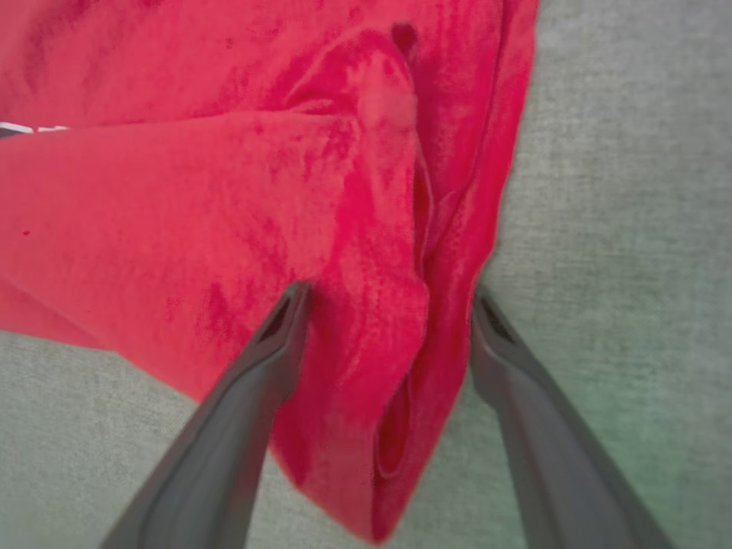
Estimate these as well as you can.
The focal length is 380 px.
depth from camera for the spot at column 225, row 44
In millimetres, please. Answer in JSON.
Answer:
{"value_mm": 118}
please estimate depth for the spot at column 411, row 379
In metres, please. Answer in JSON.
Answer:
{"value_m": 0.099}
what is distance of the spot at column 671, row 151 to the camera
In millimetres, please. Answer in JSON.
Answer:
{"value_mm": 80}
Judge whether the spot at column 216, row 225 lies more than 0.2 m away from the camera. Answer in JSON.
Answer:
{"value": false}
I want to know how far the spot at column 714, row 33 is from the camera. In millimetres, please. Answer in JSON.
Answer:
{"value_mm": 78}
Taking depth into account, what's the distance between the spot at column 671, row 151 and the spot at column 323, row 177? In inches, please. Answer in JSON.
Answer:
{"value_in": 3.3}
